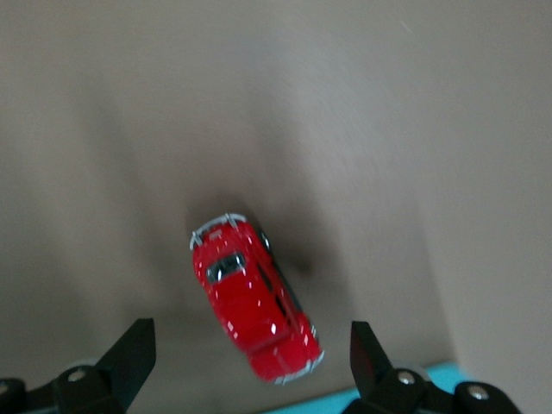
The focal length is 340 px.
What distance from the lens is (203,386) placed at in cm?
23.1

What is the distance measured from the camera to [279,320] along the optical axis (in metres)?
0.178

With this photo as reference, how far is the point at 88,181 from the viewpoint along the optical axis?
0.208m

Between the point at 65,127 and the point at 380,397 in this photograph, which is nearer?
the point at 380,397

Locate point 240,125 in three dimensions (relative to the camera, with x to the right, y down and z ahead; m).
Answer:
(-0.023, -0.050, 0.202)

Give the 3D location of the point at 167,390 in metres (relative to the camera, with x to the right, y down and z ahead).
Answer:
(-0.077, 0.128, 0.232)

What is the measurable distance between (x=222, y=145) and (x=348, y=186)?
0.081m

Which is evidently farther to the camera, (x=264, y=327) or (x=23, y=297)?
(x=23, y=297)

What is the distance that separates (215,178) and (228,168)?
0.010 metres

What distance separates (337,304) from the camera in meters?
0.221

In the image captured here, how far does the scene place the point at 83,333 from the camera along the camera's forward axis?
22.5cm

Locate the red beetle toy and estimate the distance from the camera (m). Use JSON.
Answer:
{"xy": [253, 298], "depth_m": 0.176}

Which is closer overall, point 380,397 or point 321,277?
point 380,397

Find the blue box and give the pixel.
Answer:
(320, 404)

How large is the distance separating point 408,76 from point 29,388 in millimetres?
325

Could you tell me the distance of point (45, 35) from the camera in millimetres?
194

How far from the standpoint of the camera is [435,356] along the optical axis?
0.746 ft

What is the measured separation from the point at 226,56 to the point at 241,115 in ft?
0.114

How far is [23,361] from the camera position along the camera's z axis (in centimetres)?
22.9
